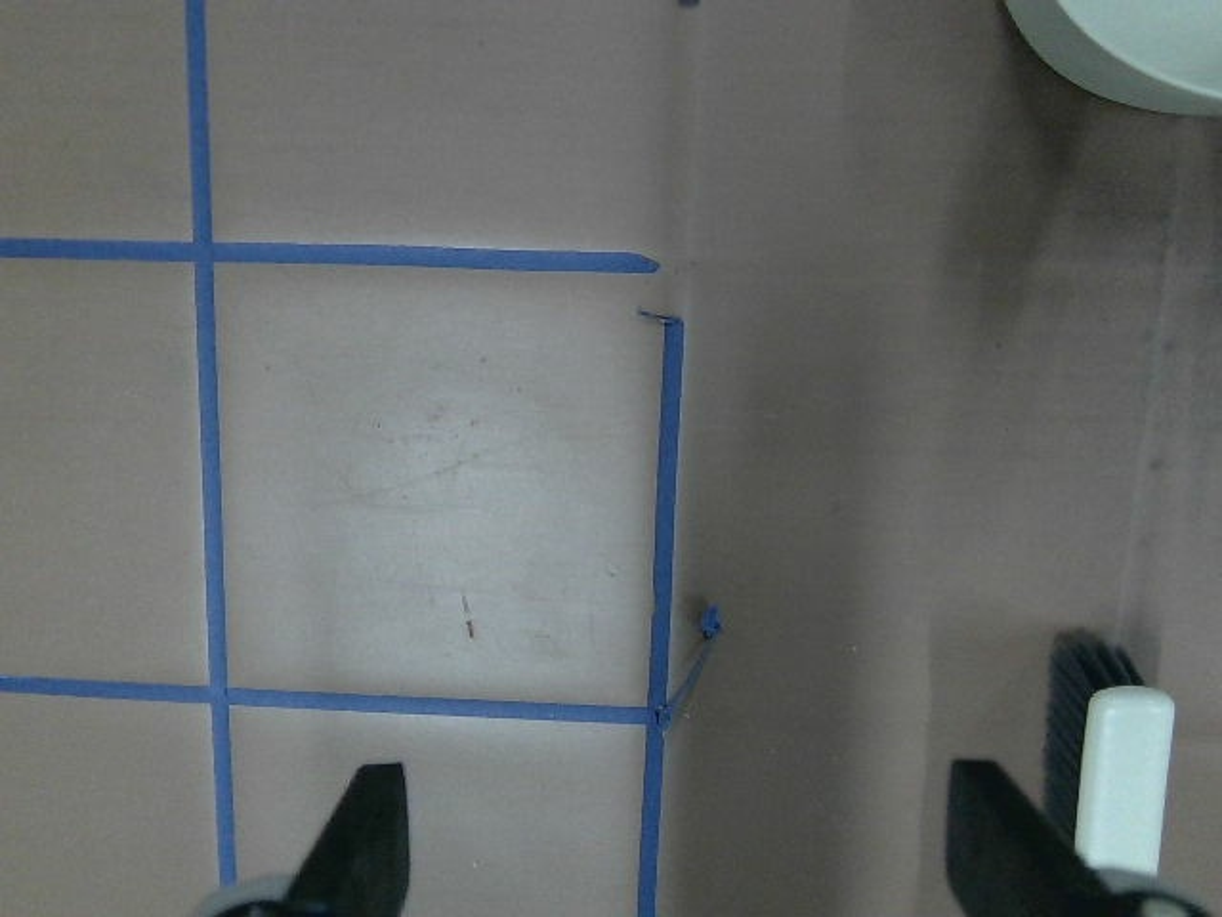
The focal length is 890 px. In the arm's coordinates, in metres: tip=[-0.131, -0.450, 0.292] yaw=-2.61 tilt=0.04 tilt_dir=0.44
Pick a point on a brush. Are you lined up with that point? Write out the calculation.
Brush: pixel (1123, 763)
Spot straight below the gripper: (667, 508)
Gap right in the image ≈ 0.211 m
Gap up in the image ≈ -0.115 m
Image right, in the arm's axes = (cos(yaw), sin(yaw)) = (cos(-2.61), sin(-2.61)) = (-0.862, -0.507)
Image up, in the arm's axes = (-sin(yaw), cos(yaw)) = (0.507, -0.862)
Move = gap right * image right + gap up * image up = 0.211 * (-0.862, -0.507) + (-0.115) * (0.507, -0.862) = (-0.240, -0.008) m
Target = tip + move = (-0.131, -0.450) + (-0.240, -0.008) = (-0.371, -0.458) m
Distance to move = sqrt((-0.240)^2 + (-0.008)^2) = 0.240 m
Lined up (within 0.02 m)? 0.240 >= 0.02, so no
